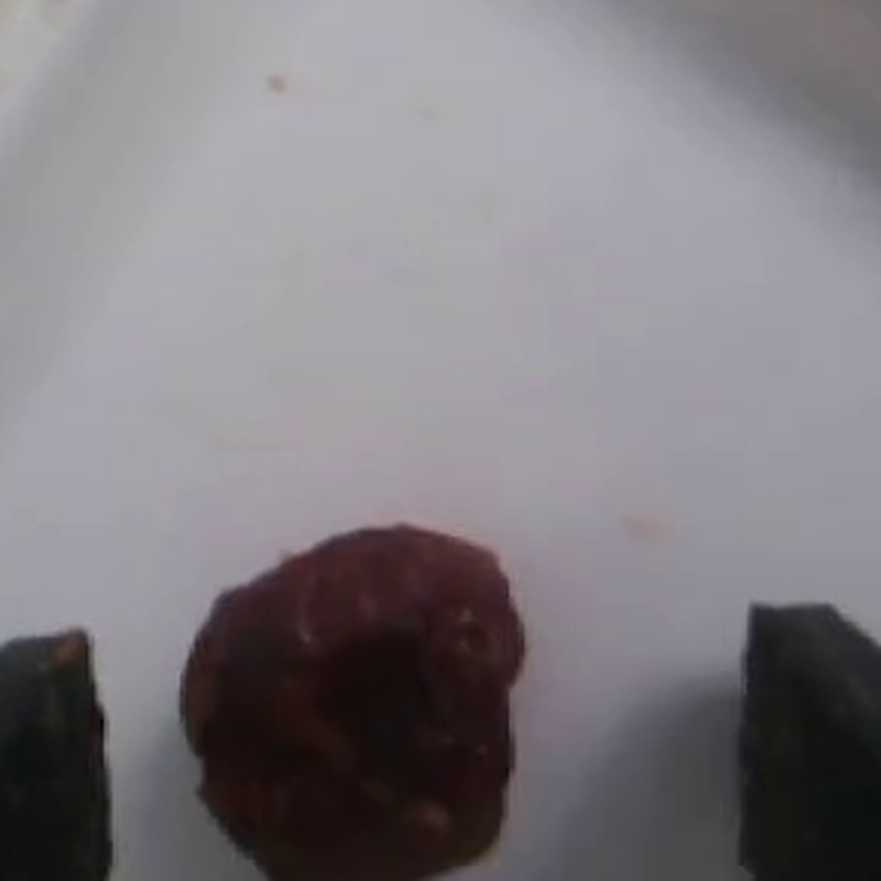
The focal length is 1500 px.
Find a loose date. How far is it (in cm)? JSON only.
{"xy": [352, 717], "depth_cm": 11.6}
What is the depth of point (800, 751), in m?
0.105
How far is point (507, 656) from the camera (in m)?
0.122
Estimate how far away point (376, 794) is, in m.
0.116
